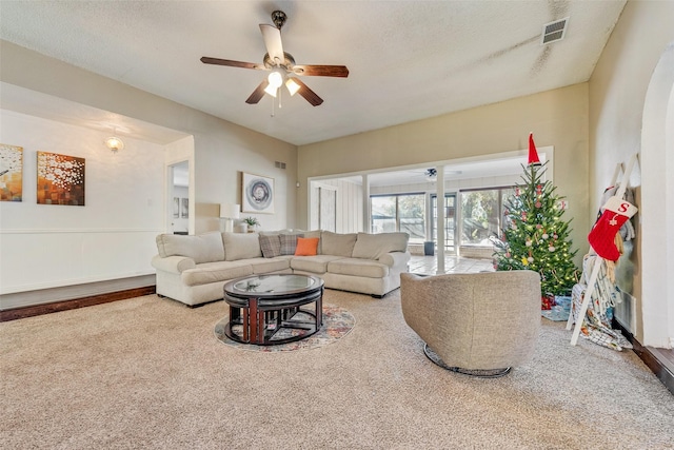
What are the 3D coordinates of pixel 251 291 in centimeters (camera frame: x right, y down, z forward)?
(-77, 59, 249)

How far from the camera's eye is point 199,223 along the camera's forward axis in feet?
15.9

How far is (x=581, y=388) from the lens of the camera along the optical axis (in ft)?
5.75

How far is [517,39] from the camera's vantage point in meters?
2.88

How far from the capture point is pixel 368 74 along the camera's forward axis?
11.6ft

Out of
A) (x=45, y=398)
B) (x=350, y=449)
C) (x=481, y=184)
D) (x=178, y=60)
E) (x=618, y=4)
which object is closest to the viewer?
(x=350, y=449)

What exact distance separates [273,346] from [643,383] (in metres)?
2.59

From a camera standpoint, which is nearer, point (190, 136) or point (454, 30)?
point (454, 30)

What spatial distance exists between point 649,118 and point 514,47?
58.9 inches

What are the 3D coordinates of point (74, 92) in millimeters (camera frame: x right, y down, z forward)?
(-3292, -1663, 3479)

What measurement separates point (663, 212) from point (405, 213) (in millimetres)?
7435

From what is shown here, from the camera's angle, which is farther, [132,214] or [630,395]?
[132,214]

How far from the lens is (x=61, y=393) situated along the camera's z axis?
5.59 ft

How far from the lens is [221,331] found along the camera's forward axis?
2658mm

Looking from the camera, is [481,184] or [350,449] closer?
[350,449]

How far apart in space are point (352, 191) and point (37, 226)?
6.71 meters

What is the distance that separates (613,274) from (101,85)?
20.0 feet

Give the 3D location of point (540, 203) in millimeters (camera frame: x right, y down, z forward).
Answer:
(2494, -258, 3398)

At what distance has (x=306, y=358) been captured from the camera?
2.13 metres

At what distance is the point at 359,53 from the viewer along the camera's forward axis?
309 centimetres

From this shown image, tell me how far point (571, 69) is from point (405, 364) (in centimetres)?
407

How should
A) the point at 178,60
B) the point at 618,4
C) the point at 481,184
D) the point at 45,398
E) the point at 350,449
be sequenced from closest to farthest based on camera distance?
the point at 350,449, the point at 45,398, the point at 618,4, the point at 178,60, the point at 481,184

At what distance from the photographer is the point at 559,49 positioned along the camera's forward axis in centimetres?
305
